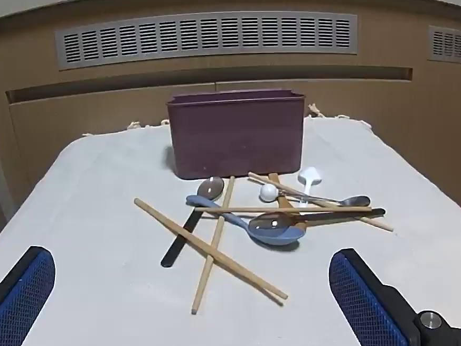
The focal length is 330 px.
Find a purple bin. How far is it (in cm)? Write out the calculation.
Position in the image: (229, 132)
Endpoints: (171, 138), (303, 129)
Apparent size = sqrt((303 - 171)^2 + (138 - 129)^2) = 132 px
Physical size: about 17.8 cm
Distance = focal length * physical size / apparent size = 330 * 17.8 / 132 = 44.5 cm
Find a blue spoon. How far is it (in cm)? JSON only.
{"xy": [273, 237], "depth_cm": 30.6}
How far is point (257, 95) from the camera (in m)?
0.484
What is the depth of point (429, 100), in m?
0.598
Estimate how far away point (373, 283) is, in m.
0.082
